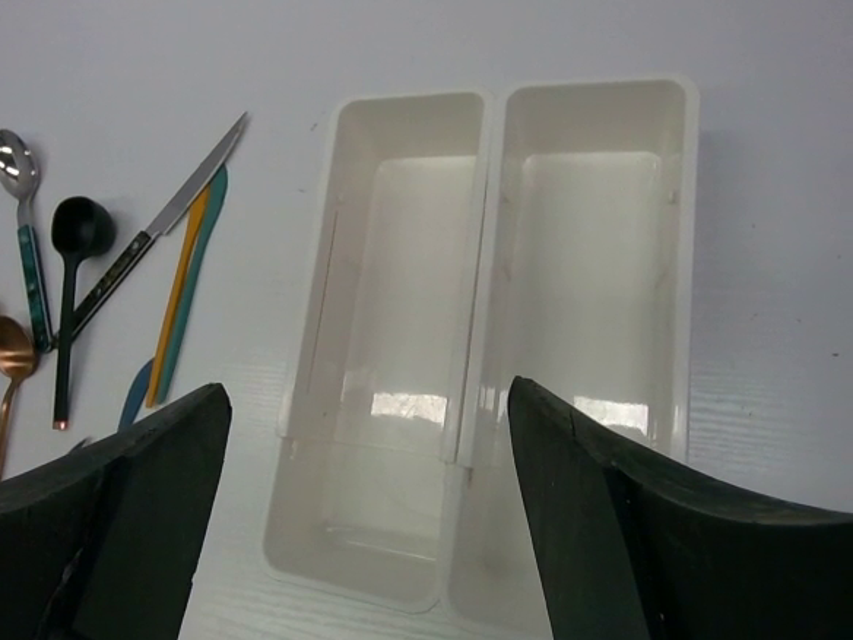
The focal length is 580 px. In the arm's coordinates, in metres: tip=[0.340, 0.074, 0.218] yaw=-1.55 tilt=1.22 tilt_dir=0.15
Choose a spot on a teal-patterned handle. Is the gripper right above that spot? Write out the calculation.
Teal-patterned handle: pixel (27, 235)
Going straight down, the gripper lands at: (472, 443)
Offset right in the picture ≈ -0.369 m
Offset up in the picture ≈ 0.189 m
Picture right, in the arm's axes = (cos(yaw), sin(yaw)) = (cos(-1.55), sin(-1.55)) = (0.021, -1.000)
Picture up, in the arm's axes = (-sin(yaw), cos(yaw)) = (1.000, 0.021)
Move = offset right × picture right + offset up × picture up = -0.369 × (0.021, -1.000) + 0.189 × (1.000, 0.021) = (0.181, 0.373) m
New position = tip + move = (0.340, 0.074) + (0.181, 0.373) = (0.521, 0.447) m
Distance to move = √(0.181² + 0.373²) = 0.415 m
Lined up (within 0.02 m)? 0.415 ≥ 0.02, so no
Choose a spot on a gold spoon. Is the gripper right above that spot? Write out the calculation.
Gold spoon: pixel (10, 348)
Going straight down, the gripper lands at: (472, 443)
Offset right in the picture ≈ -0.360 m
Offset up in the picture ≈ 0.092 m
Picture right, in the arm's axes = (cos(yaw), sin(yaw)) = (cos(-1.55), sin(-1.55)) = (0.021, -1.000)
Picture up, in the arm's axes = (-sin(yaw), cos(yaw)) = (1.000, 0.021)
Move = offset right × picture right + offset up × picture up = -0.360 × (0.021, -1.000) + 0.092 × (1.000, 0.021) = (0.084, 0.362) m
New position = tip + move = (0.340, 0.074) + (0.084, 0.362) = (0.424, 0.436) m
Distance to move = √(0.084² + 0.362²) = 0.372 m
Lined up (within 0.02 m)? 0.372 ≥ 0.02, so no
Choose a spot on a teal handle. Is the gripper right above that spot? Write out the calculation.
Teal handle: pixel (218, 187)
Going straight down, the gripper lands at: (472, 443)
Offset right in the picture ≈ -0.190 m
Offset up in the picture ≈ 0.200 m
Picture right, in the arm's axes = (cos(yaw), sin(yaw)) = (cos(-1.55), sin(-1.55)) = (0.021, -1.000)
Picture up, in the arm's axes = (-sin(yaw), cos(yaw)) = (1.000, 0.021)
Move = offset right × picture right + offset up × picture up = -0.190 × (0.021, -1.000) + 0.200 × (1.000, 0.021) = (0.196, 0.194) m
New position = tip + move = (0.340, 0.074) + (0.196, 0.194) = (0.536, 0.268) m
Distance to move = √(0.196² + 0.194²) = 0.276 m
Lined up (within 0.02 m)? 0.276 ≥ 0.02, so no
